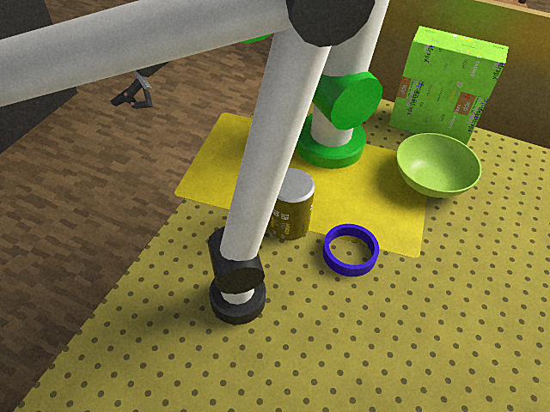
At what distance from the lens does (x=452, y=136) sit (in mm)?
947

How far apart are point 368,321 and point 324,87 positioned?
15.64 inches

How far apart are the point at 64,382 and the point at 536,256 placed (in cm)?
77.3

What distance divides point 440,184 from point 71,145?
1.61 metres

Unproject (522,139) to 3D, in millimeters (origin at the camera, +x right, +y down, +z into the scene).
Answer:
(635, -171, 1170)

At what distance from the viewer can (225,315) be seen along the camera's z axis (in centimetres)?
66.7

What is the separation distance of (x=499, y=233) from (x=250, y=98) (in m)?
1.58

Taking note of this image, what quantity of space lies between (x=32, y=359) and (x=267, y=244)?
3.271 feet

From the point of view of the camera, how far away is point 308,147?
892mm

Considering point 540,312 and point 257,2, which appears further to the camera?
point 540,312

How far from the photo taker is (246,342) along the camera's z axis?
2.206ft

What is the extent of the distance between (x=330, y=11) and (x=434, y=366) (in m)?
0.53

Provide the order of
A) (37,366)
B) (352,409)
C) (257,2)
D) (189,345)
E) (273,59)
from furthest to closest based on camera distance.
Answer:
(37,366) → (189,345) → (352,409) → (273,59) → (257,2)

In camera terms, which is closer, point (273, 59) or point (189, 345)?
point (273, 59)

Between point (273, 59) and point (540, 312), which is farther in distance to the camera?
point (540, 312)

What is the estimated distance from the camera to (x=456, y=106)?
896mm

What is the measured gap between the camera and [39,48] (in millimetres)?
355

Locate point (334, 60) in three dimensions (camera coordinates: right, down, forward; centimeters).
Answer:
(10.0, -24.3, 76.1)

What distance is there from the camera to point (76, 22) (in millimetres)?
357

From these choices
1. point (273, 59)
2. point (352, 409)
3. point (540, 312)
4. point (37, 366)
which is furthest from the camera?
point (37, 366)

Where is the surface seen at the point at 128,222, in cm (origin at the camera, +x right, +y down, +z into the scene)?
(-54.5, 6.2, 169.8)

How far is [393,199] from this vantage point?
2.817ft

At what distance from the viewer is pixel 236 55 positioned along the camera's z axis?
2.43 m
